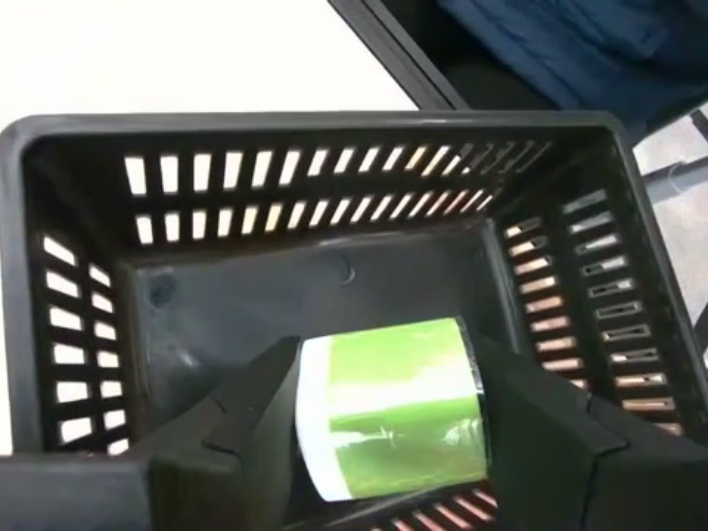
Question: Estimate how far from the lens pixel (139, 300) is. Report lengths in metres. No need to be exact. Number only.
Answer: 0.13

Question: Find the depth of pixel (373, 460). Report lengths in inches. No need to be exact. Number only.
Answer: 3

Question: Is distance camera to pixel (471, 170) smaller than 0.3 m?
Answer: Yes

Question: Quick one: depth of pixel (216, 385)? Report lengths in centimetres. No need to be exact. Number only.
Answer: 13

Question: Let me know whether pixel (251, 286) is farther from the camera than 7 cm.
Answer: Yes

